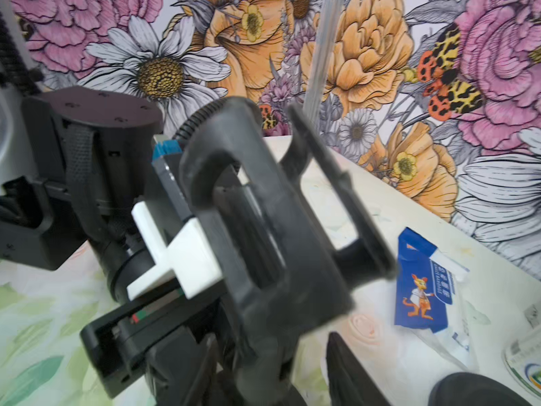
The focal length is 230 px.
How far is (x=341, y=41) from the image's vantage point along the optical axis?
0.640 metres

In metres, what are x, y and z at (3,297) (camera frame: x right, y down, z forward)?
(-0.265, 0.088, 0.222)

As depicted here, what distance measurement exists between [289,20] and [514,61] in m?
0.477

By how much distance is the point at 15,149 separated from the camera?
14.5 centimetres

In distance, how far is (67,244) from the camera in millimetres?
173

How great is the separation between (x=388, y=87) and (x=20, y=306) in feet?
2.346

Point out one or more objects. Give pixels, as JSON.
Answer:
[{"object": "mic clip", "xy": [261, 238]}]

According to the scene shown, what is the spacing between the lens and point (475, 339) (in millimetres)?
260

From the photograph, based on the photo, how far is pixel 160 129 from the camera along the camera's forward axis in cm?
15.3

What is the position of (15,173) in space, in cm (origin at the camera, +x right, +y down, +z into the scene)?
(-16.3, -1.8, 14.7)

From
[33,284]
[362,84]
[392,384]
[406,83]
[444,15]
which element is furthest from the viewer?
[362,84]

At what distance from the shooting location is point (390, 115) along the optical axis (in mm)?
560

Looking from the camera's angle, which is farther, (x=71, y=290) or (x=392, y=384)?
(x=71, y=290)

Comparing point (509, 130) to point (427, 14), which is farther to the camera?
point (427, 14)

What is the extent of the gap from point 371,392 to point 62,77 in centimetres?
63.4

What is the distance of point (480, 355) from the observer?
24.3 centimetres

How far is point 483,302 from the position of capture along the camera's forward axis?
30.7 centimetres

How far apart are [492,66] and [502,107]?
0.224 ft
